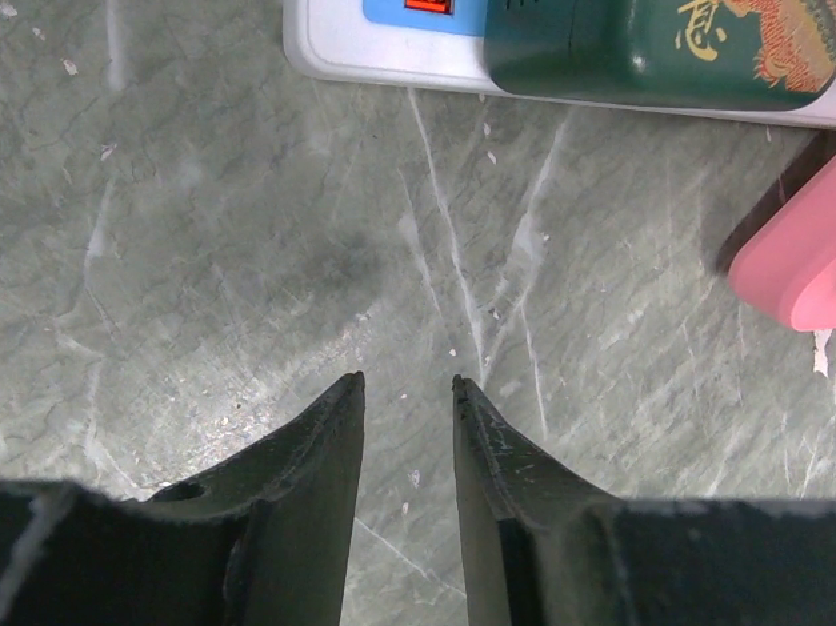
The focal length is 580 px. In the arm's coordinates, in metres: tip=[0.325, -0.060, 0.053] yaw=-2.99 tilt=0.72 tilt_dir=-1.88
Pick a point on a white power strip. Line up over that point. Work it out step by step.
White power strip: pixel (340, 48)
Going straight down, the gripper lands at: (364, 338)
Offset right in the picture: about -0.013 m
Offset up in the picture: about 0.082 m
Picture right, in the arm's axes = (cos(yaw), sin(yaw)) = (cos(-2.99), sin(-2.99)) = (-0.989, -0.151)
Picture up, in the arm's axes = (-sin(yaw), cos(yaw)) = (0.151, -0.989)
Move = offset right * picture right + offset up * picture up = -0.013 * (-0.989, -0.151) + 0.082 * (0.151, -0.989) = (0.025, -0.079) m
Goal = tip + move = (0.325, -0.060) + (0.025, -0.079) = (0.350, -0.139) m
Length of the move = sqrt(0.025^2 + (-0.079)^2) = 0.083 m
Lined up before the move (within 0.02 m)? 0.083 >= 0.02, so no
